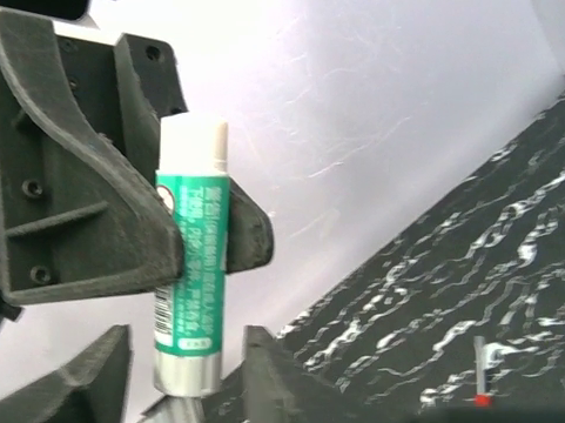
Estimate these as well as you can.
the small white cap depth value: 13cm
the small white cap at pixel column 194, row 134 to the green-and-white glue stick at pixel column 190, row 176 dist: 1cm
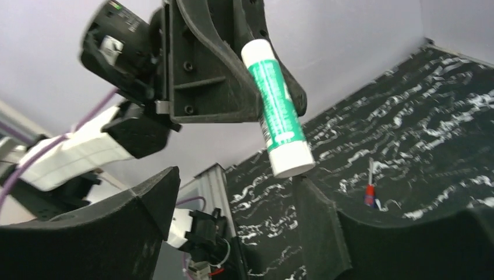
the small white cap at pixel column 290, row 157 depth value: 12cm
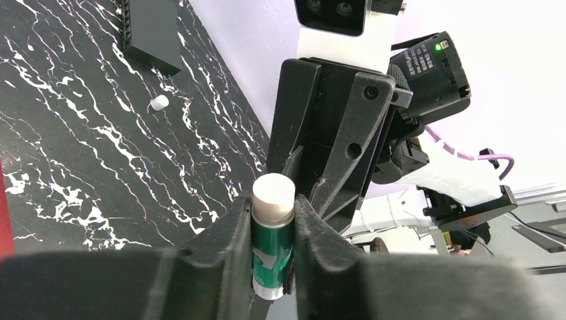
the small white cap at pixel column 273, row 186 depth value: 12cm
